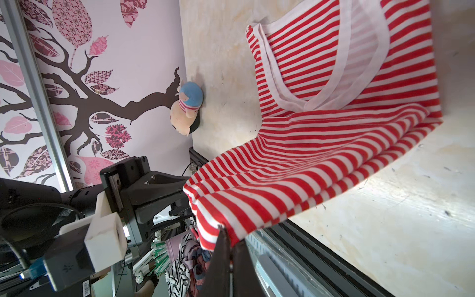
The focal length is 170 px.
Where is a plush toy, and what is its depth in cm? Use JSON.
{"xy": [183, 110], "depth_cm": 53.9}
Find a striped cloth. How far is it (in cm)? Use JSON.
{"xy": [350, 104], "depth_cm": 18.7}
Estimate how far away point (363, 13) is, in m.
0.166
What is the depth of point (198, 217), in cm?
10.8
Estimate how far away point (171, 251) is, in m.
0.834
